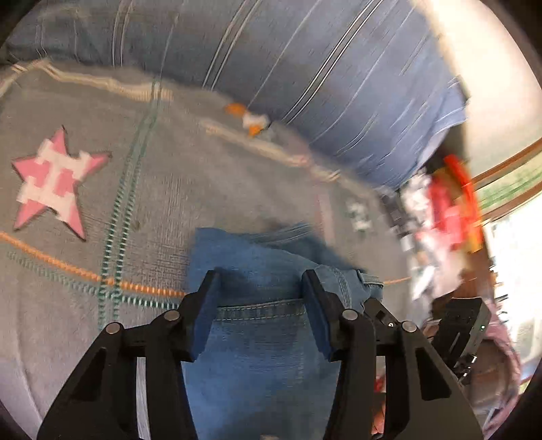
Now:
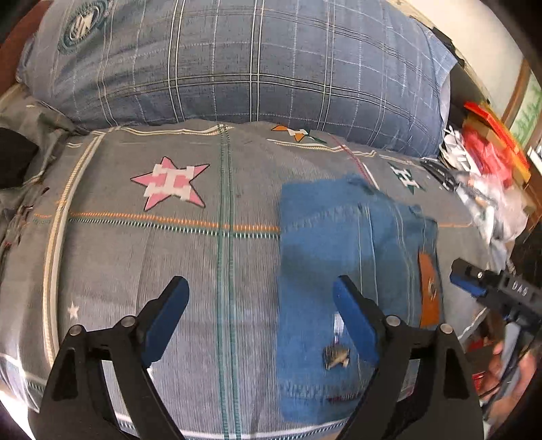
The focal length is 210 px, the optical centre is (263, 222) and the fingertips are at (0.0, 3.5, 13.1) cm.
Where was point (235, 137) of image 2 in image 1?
[167, 113]
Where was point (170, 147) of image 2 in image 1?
[78, 111]
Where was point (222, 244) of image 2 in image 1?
[104, 311]
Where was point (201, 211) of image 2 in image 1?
[80, 247]
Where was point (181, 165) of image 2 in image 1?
[74, 147]
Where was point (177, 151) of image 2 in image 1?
[83, 119]
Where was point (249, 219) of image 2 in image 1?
[143, 273]
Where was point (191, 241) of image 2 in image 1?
[65, 299]
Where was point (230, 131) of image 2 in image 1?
[164, 100]
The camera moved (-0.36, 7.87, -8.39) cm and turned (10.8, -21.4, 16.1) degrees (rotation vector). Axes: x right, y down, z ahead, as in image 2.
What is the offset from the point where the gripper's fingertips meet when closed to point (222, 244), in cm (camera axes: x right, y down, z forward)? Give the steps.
Same point in image 1: (104, 311)
Lens distortion: too large to triangulate
Depth by eye ~ 19.4 cm
Right of the camera = (x - centre x) * depth / focal length = (222 - 263) * 19.4 / 210 = -3.8 cm
Down from the camera = (y - centre y) * depth / focal length = (244 - 222) * 19.4 / 210 = 2.0 cm
From the fingertips = (right, down, depth) - fingertips = (-3.8, 2.0, 19.4) - (0.0, 3.5, 13.1) = (-3.8, -1.5, 6.3) cm
Between the fingers? no
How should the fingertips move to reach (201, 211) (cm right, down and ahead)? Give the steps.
Same point in image 1: (80, 247)
Lens distortion: too large to triangulate
Depth by eye ~ 21.4 cm
Right of the camera ~ -6.5 cm
Down from the camera ~ -1.2 cm
From the fingertips = (right, down, depth) - fingertips = (-6.5, -1.2, 21.4) - (0.0, 3.5, 13.1) = (-6.5, -4.7, 8.3) cm
Between the fingers? no
